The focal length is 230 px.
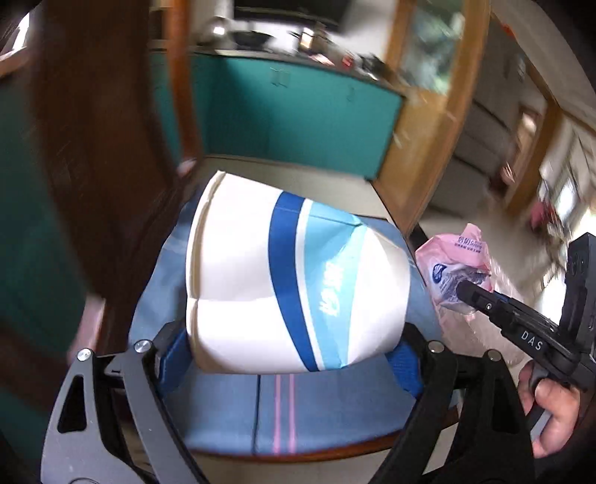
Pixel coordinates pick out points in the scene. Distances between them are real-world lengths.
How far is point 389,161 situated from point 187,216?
1529mm

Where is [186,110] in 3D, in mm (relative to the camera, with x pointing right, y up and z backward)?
(-151, 191, -273)

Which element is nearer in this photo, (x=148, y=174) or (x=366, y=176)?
(x=148, y=174)

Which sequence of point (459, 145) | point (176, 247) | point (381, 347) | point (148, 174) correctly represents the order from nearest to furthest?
point (381, 347) → point (148, 174) → point (176, 247) → point (459, 145)

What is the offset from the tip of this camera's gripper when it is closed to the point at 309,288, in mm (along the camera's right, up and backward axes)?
(7, 18, 52)

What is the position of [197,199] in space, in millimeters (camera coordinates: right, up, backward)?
(-143, 63, -334)

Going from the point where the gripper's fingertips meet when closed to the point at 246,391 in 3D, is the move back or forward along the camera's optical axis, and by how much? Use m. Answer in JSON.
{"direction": "forward", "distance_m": 0.055}

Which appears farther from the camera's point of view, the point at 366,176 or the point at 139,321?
the point at 366,176

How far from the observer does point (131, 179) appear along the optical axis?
17.4 cm

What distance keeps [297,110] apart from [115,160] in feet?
4.58

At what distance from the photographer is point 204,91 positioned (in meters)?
1.08

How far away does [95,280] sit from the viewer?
0.401ft

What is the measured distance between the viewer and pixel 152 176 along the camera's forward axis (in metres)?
0.21

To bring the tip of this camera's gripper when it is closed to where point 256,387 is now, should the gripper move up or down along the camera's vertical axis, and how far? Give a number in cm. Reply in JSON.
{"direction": "down", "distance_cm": 11.1}

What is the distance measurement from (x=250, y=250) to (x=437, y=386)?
0.08m

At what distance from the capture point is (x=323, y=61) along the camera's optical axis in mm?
1073

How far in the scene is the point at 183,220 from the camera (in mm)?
333

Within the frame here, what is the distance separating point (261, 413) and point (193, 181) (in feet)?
1.06

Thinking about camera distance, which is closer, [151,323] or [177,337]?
[177,337]

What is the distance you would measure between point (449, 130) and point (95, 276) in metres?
1.32

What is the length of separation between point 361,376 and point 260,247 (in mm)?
217

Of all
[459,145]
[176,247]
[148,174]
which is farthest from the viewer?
[459,145]

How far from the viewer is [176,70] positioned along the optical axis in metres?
0.22

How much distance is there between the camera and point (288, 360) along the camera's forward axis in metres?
0.08

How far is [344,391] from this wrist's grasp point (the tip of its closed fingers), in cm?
15.2

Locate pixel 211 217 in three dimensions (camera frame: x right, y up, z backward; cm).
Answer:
(-2.8, 0.8, -7.9)

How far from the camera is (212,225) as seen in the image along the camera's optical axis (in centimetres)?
7.8
